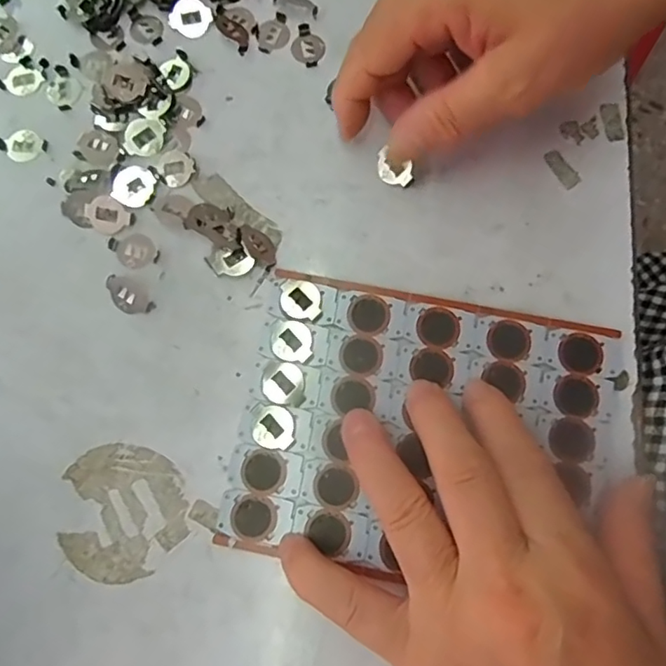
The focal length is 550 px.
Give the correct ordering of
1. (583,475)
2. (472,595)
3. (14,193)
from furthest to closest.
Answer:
(14,193) → (583,475) → (472,595)

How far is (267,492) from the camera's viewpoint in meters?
0.222

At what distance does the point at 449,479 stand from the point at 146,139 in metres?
0.200

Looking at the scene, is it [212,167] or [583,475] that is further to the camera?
[212,167]

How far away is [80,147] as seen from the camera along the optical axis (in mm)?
257

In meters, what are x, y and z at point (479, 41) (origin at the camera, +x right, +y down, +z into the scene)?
(0.054, -0.107, 0.202)

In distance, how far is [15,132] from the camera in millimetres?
260

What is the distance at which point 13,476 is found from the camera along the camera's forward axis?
0.743ft

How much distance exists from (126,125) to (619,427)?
255 millimetres

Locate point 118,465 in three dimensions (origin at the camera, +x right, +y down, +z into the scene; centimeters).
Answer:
(-8.8, 5.5, 22.6)

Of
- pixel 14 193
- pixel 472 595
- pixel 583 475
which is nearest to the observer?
pixel 472 595

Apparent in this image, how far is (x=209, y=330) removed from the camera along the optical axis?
0.787ft

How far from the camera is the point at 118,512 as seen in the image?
0.223 m

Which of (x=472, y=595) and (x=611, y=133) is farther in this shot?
(x=611, y=133)

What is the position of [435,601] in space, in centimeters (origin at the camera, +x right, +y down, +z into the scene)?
(3.3, 8.7, 17.8)

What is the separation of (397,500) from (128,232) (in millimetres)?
165

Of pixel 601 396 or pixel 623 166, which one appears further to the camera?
pixel 623 166

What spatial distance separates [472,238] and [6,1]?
0.258 m

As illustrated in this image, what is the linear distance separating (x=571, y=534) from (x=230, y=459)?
0.129 metres

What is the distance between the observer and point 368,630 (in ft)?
0.610

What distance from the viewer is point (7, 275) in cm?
24.5

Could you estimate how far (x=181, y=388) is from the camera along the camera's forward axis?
0.767 ft

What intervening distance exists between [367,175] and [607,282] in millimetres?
117
